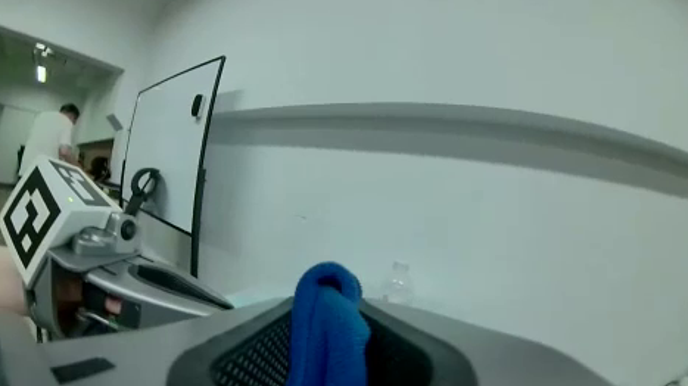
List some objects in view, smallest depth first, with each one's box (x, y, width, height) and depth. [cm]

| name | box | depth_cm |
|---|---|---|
| clear plastic bottle | [382, 261, 32, 44] | 47.9 |
| whiteboard | [121, 56, 104, 178] | 110.6 |

